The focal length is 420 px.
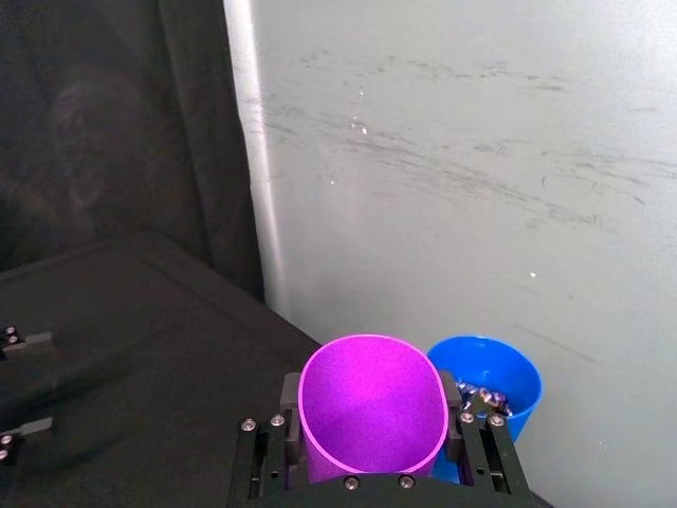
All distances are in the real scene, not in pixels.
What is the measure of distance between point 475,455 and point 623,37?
455 mm

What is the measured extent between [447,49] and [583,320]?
1.290 feet

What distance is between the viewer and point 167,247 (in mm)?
739

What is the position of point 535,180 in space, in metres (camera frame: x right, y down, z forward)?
(0.246, -0.092, 0.516)

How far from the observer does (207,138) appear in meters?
0.812

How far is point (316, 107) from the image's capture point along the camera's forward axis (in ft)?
2.525

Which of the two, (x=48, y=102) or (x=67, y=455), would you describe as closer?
(x=67, y=455)

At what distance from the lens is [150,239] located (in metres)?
0.765

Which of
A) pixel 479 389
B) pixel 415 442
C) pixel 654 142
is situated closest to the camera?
pixel 415 442

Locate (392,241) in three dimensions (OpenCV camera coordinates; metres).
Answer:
(0.098, -0.023, 0.746)

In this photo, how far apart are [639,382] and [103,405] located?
2.045ft

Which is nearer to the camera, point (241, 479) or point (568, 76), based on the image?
point (241, 479)

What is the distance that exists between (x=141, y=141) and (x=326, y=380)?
2.368ft

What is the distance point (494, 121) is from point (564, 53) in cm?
10.6

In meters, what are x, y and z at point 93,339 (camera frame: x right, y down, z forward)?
(-0.310, 0.107, 0.524)

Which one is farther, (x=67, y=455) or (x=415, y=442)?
(x=67, y=455)

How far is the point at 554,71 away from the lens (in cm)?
45.8

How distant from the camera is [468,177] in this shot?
1.919ft

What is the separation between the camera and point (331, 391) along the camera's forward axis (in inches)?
6.45

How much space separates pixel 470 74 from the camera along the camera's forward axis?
53.0 centimetres

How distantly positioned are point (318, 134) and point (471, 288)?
1.306ft

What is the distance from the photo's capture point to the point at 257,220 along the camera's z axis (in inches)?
40.52

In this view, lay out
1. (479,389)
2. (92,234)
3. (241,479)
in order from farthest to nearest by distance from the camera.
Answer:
(92,234), (479,389), (241,479)
